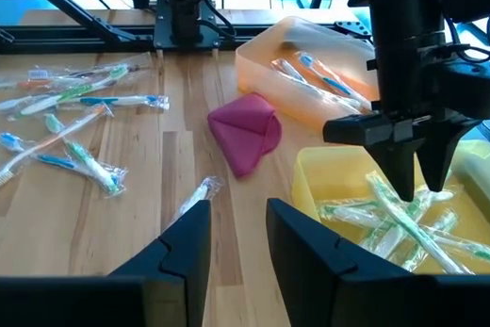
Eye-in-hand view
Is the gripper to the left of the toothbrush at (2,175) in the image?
No.
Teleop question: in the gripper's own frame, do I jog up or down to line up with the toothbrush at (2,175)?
Move down.
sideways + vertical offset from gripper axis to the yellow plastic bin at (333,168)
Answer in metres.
Go 0.136 metres right and 0.090 metres down.
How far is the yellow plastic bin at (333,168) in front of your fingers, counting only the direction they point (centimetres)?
Something like 25.2 centimetres.
